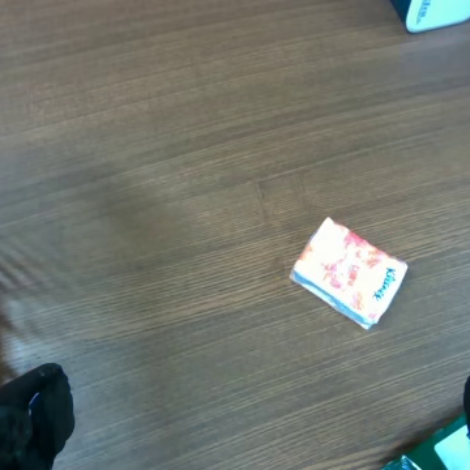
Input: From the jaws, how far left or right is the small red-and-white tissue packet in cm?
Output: 5.2 centimeters right.
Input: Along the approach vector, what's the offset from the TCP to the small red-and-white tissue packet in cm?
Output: Around 20.2 centimeters.
